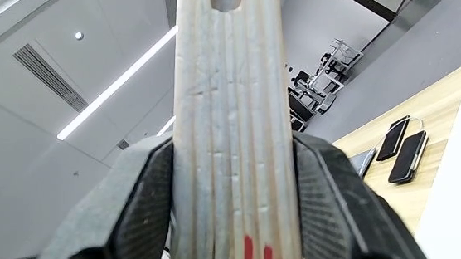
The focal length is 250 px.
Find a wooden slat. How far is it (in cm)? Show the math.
Position in the image: (234, 191)
Endpoints: (174, 124), (289, 124)
Span in the image = 289 − 174 = 115 px
True span ≈ 3.8 cm
Distance from the camera = focal length × true span ÷ span in the image = 250 × 3.8 ÷ 115 = 8.3 cm
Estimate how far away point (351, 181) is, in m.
0.06
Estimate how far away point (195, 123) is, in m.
0.08
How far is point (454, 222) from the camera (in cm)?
42.3
